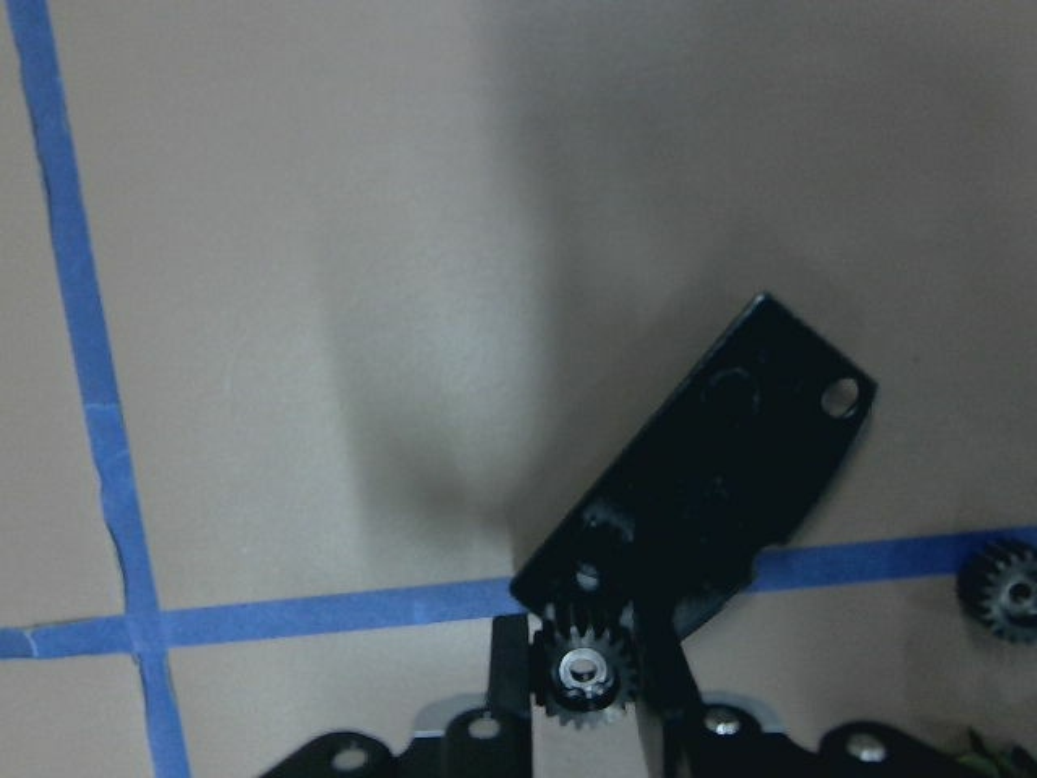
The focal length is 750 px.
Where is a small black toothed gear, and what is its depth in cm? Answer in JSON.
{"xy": [998, 574], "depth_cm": 17.0}
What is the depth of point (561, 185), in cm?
17.3
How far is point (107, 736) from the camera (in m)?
0.198
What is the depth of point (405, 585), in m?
0.187
